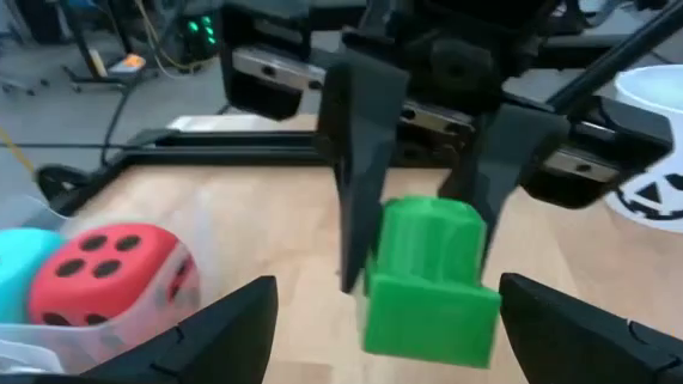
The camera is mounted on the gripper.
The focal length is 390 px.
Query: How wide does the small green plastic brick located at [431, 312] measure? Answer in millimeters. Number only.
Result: 33
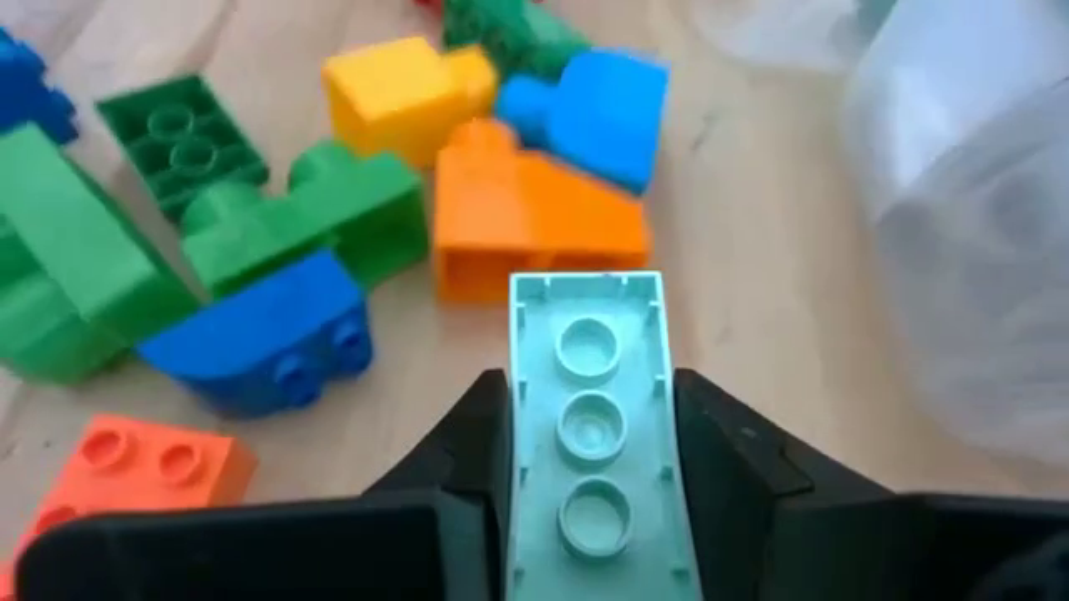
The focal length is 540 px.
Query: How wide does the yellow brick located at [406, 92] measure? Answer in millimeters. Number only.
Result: 58
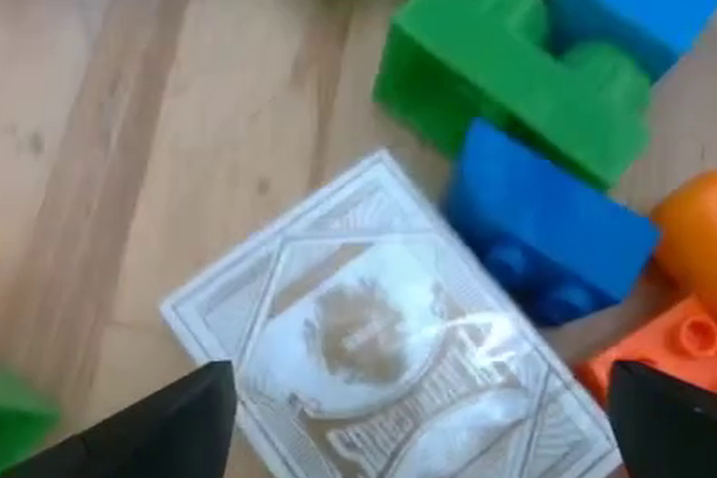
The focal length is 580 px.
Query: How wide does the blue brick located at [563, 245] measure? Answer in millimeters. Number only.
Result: 29
